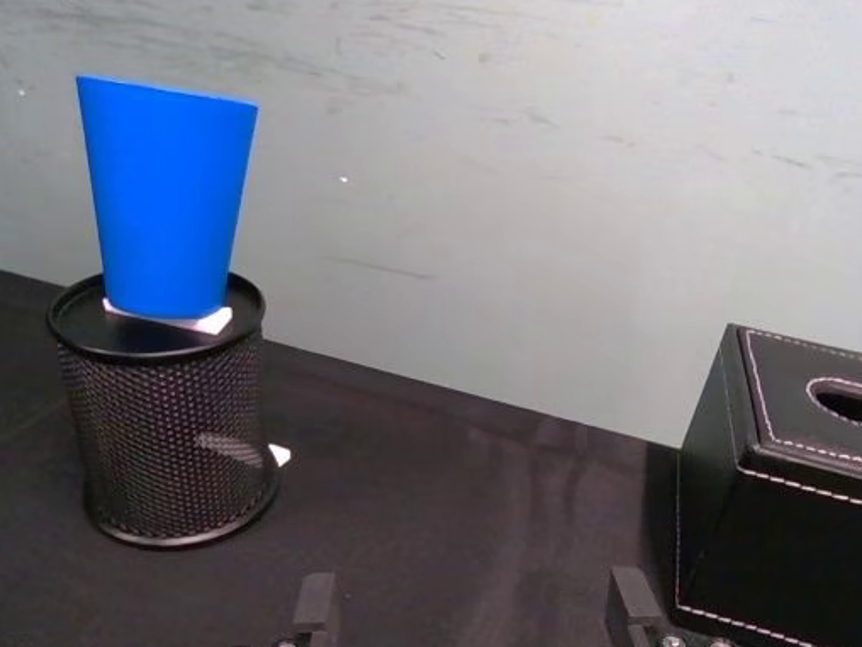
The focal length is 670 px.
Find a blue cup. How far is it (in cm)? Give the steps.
Pixel: (170, 151)
Endpoints: (131, 312), (168, 89)
Size in the image = √((168 - 131)² + (312 - 89)²) = 226 px
Actual size ≈ 8.1 cm
Depth = focal length · actual size / size in the image = 670 · 8.1 / 226 = 24.0 cm
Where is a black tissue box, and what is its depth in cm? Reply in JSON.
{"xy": [822, 542], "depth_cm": 24.6}
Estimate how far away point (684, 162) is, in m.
0.609
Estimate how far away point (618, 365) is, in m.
0.716
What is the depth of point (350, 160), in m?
0.695
